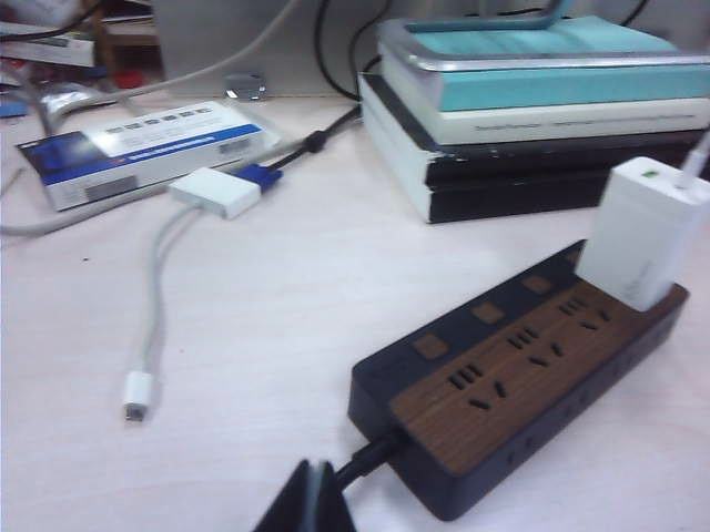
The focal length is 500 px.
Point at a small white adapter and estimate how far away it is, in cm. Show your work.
Position in the image: (649, 218)
Edge pixels: (610, 294), (671, 167)
Size in pixels = √((671 − 610)² + (294 − 167)²) = 141 px
Actual size ≈ 7.2 cm
Depth = focal length × actual size / size in pixels = 500 × 7.2 / 141 = 25.5 cm
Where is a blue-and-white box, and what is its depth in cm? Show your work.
Position in the image: (87, 165)
Edge pixels: (40, 177), (255, 125)
Size in pixels = √((255 − 40)² + (177 − 125)²) = 221 px
Actual size ≈ 18.1 cm
Depth = focal length × actual size / size in pixels = 500 × 18.1 / 221 = 41.0 cm
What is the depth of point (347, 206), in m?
0.41
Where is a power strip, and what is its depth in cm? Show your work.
Position in the image: (484, 382)
Edge pixels: (471, 300), (572, 418)
Size in pixels = √((572 − 471)² + (418 − 300)²) = 155 px
Actual size ≈ 7.4 cm
Depth = focal length × actual size / size in pixels = 500 × 7.4 / 155 = 23.9 cm
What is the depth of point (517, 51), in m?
0.43
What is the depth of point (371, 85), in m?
0.50
